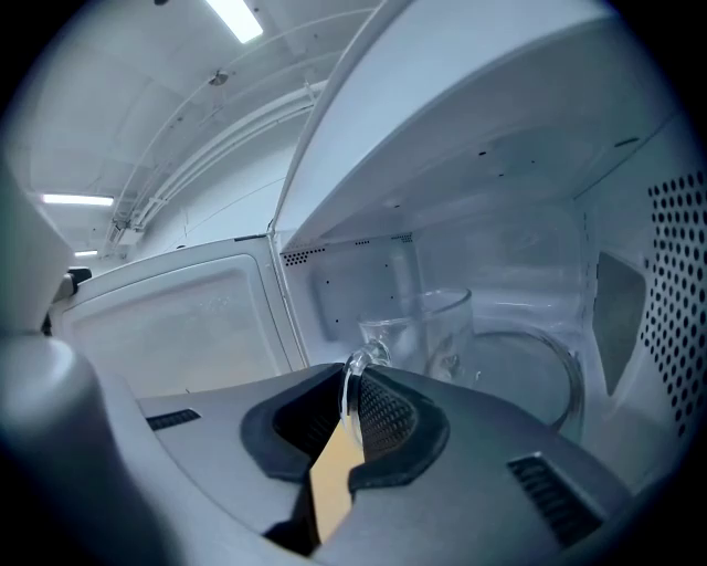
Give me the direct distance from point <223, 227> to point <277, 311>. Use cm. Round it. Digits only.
262
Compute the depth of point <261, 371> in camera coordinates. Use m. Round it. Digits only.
0.19
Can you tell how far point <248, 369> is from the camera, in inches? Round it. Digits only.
7
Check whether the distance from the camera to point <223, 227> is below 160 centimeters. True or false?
false
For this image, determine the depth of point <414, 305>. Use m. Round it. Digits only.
0.33
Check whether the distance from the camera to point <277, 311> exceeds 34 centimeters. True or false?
false
